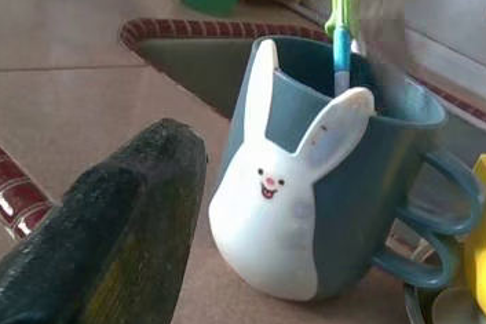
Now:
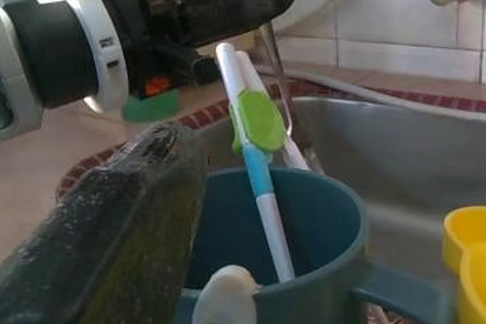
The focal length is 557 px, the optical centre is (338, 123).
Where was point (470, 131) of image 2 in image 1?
[474, 138]
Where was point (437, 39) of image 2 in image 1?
[474, 51]
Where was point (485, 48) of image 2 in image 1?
out of view
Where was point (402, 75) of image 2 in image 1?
[431, 70]
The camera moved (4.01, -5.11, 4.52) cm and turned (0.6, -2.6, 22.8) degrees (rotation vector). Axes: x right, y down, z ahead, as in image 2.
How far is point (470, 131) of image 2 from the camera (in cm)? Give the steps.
In image 1: (474, 138)
Lens distortion: small
With the camera's turn undone = (474, 138) rotated by (-0.6, 2.6, -22.8) degrees = (497, 84)
Shift in y = 84 - 131 = -47 px
Pixels from centre = 84 - 123 = -39 px
Depth = (focal length × move down - pixels from centre × move ahead) / shift = (557 × (-5.11) - (-39) × 4.52) / (-47) = (-2846.27 - (-176.28)) / (-47) = -2669.99 / (-47) = 56.8 cm
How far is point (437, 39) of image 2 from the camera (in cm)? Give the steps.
In image 1: (474, 51)
Lens distortion: small
With the camera's turn undone = (474, 51) rotated by (-0.6, 2.6, -22.8) degrees = (462, 4)
Shift in y = 4 - 39 = -35 px
Pixels from centre = 4 - 123 = -119 px
Depth = (focal length × move down - pixels from centre × move ahead) / shift = (557 × (-5.11) - (-119) × 4.52) / (-35) = (-2846.27 - (-537.88)) / (-35) = -2308.39 / (-35) = 66.0 cm
